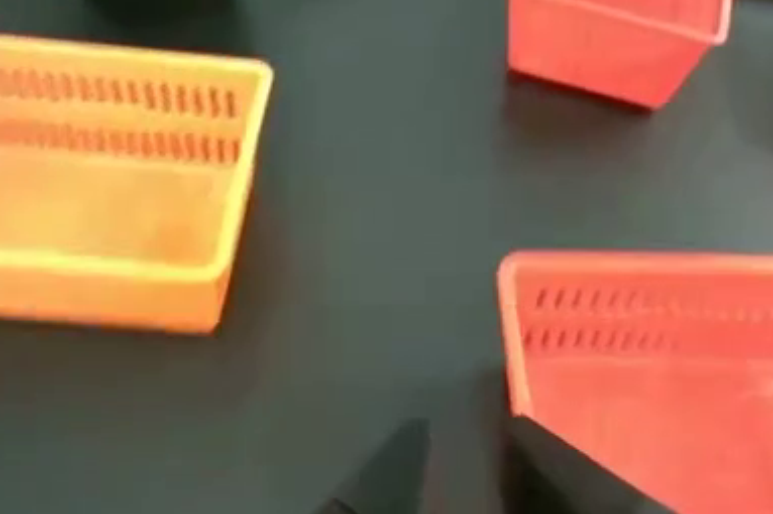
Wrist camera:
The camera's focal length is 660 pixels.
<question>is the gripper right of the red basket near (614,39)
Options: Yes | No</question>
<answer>No</answer>
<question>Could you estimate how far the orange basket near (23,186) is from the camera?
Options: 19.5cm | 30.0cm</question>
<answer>30.0cm</answer>
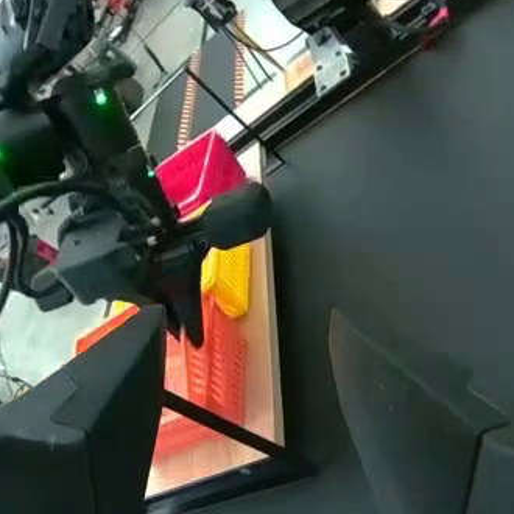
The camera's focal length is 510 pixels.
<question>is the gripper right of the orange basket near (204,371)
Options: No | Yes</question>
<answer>Yes</answer>
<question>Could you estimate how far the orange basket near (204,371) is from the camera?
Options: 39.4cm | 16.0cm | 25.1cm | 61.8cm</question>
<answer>39.4cm</answer>
